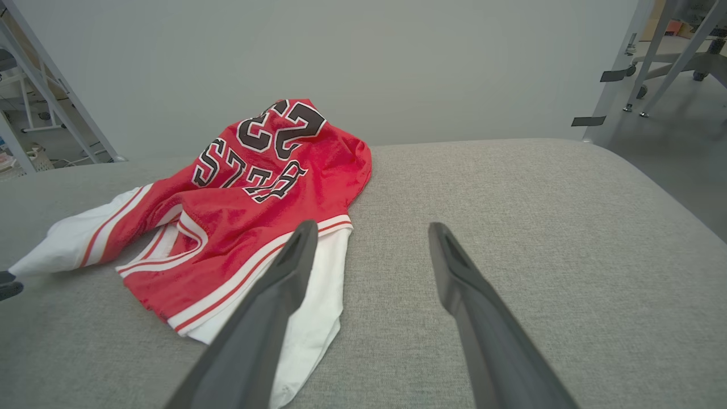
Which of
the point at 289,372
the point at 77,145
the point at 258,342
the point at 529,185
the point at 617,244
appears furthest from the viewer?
the point at 77,145

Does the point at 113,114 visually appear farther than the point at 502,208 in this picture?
Yes

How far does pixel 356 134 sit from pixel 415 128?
0.132 m

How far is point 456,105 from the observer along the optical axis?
577mm

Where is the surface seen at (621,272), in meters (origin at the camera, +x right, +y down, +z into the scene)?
(0.208, 0.055, 0.217)

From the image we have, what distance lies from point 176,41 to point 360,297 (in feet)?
2.061

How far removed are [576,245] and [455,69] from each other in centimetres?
41.5

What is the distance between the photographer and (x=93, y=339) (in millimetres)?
204

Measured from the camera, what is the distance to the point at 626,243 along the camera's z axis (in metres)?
0.239

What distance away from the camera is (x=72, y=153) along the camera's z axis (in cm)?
142.5

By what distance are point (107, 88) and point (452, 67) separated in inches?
30.09

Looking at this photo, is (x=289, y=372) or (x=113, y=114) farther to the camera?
(x=113, y=114)

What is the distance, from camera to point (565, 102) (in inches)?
21.90

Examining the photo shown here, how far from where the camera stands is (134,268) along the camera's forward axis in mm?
246

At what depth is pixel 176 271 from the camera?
0.757ft

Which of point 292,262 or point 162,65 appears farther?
point 162,65

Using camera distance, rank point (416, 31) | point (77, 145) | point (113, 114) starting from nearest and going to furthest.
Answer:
1. point (416, 31)
2. point (113, 114)
3. point (77, 145)

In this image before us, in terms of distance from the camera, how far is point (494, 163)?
0.350m

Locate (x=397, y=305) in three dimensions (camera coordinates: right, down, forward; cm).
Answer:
(2.6, 7.6, 20.7)

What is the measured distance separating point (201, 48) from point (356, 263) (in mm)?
566

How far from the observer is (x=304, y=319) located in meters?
0.188

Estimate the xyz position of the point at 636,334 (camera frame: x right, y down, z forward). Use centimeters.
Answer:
(18.6, 8.8, 18.0)

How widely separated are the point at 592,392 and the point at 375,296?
14.4 centimetres
